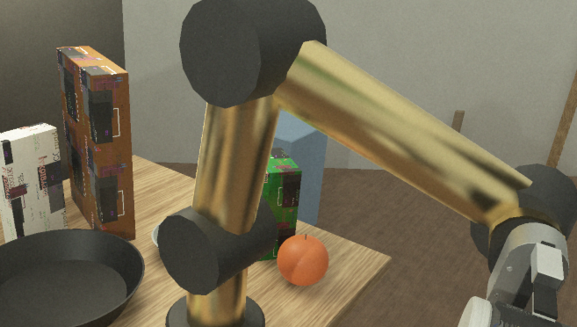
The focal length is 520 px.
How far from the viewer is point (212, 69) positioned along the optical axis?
1.558ft

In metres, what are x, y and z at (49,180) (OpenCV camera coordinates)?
(-0.387, 0.028, 0.824)

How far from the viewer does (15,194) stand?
777 millimetres

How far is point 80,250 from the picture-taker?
804 millimetres

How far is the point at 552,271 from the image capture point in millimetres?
444

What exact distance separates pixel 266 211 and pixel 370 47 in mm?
2381

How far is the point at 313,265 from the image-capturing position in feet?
2.509

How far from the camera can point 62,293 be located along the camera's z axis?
2.382ft

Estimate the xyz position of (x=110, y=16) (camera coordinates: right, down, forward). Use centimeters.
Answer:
(-37.4, -30.8, 108.1)

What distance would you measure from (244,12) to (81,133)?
1.664 ft

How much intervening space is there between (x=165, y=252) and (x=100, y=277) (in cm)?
22.8

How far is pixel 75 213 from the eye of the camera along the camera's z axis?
3.084 ft

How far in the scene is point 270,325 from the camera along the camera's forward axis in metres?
0.712

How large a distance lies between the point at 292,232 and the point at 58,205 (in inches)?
15.56
